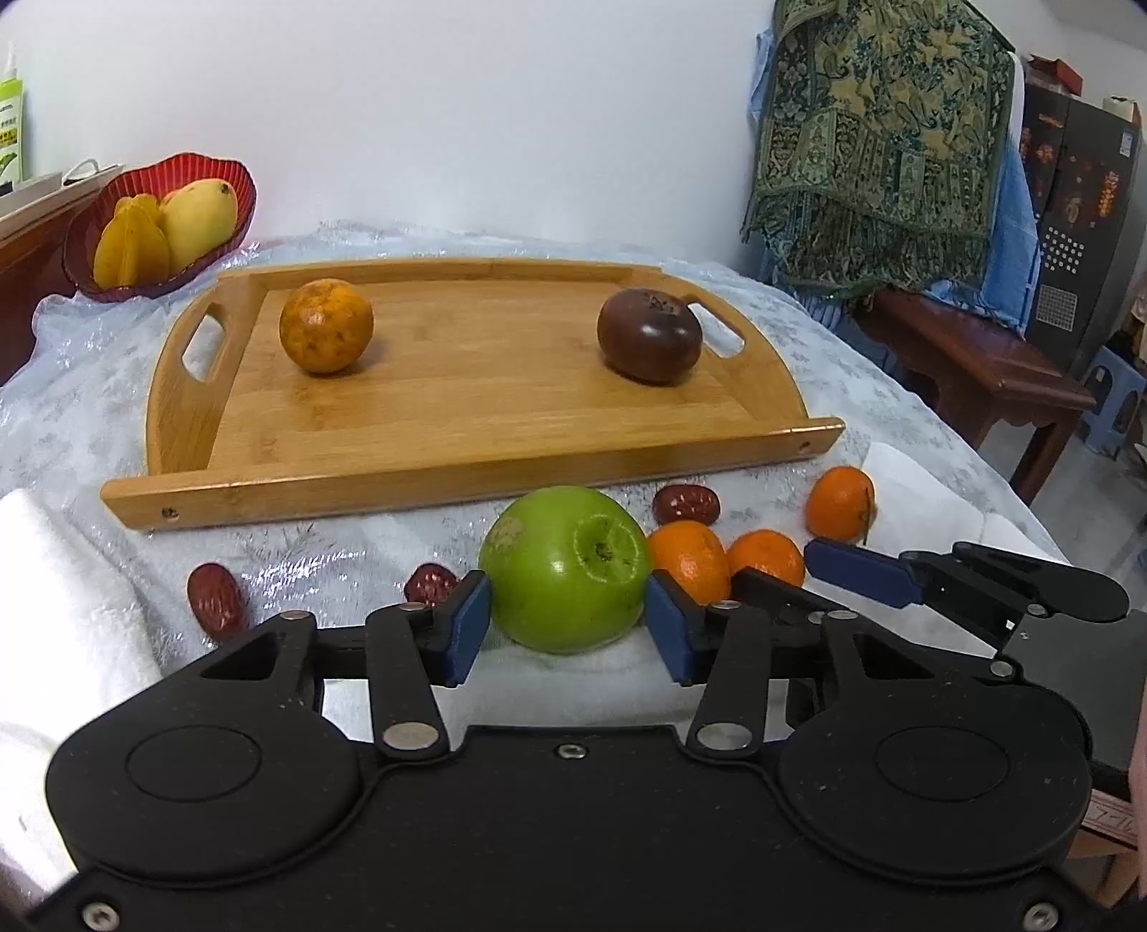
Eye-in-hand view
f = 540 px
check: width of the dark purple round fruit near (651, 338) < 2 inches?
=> no
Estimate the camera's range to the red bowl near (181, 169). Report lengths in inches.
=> Approximately 16.1 inches.
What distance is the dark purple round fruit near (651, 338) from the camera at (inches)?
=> It's 11.7 inches away.
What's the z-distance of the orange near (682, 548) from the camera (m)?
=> The depth is 0.185 metres.
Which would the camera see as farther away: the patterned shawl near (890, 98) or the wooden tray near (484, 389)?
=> The more distant is the patterned shawl.
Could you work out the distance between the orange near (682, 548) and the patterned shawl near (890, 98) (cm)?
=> About 86.1 centimetres.
